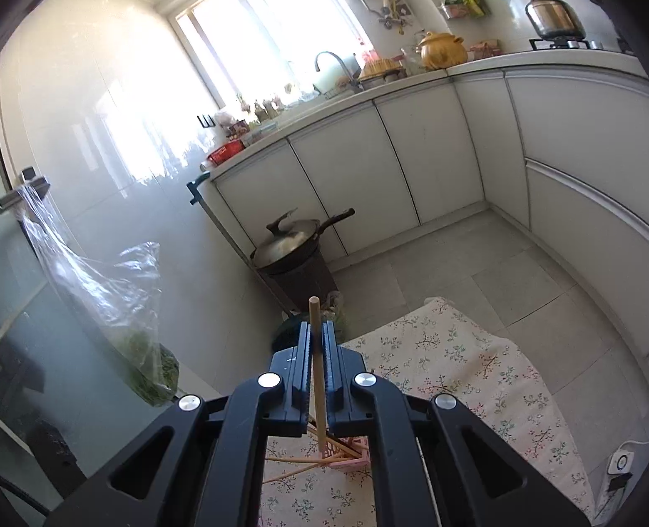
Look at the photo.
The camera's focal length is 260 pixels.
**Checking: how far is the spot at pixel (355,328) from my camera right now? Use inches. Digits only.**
40.6

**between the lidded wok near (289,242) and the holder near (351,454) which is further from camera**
lidded wok

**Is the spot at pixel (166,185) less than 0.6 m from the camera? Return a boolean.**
False

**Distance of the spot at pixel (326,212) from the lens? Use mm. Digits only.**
1198

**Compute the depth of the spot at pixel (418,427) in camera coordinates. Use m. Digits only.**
0.062

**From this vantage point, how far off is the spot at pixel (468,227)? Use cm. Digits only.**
118.3

